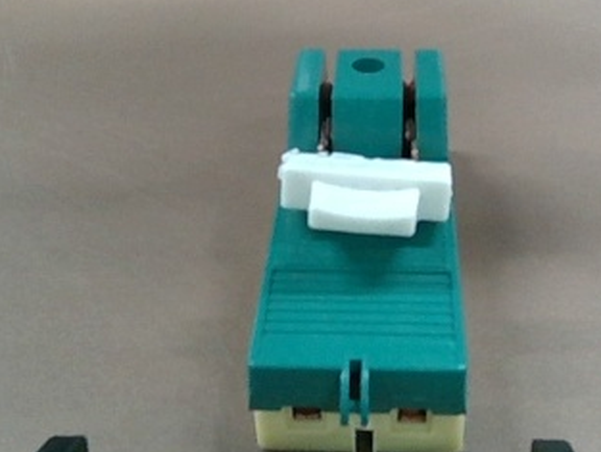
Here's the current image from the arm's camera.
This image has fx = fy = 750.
How far is point (258, 181) from me, looking through this camera? Give it in cm. Answer: 24.7 cm.
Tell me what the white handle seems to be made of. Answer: The white handle seems to be made of plastic.
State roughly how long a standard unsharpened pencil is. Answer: A standard unsharpened pencil is about 19 centimetres long.
Out of the white toggle located at (367, 195) and point (319, 89), which one is the farther away? Answer: Point (319, 89).
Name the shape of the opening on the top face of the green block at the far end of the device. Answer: Round
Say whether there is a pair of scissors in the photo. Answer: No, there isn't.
Need the closer of point (317, 91) and point (294, 418) to the camera. Answer: Point (294, 418).
In this photo, does the load switch located at (360, 287) lie less than 7 cm from the point the shot was taken from? Answer: No.
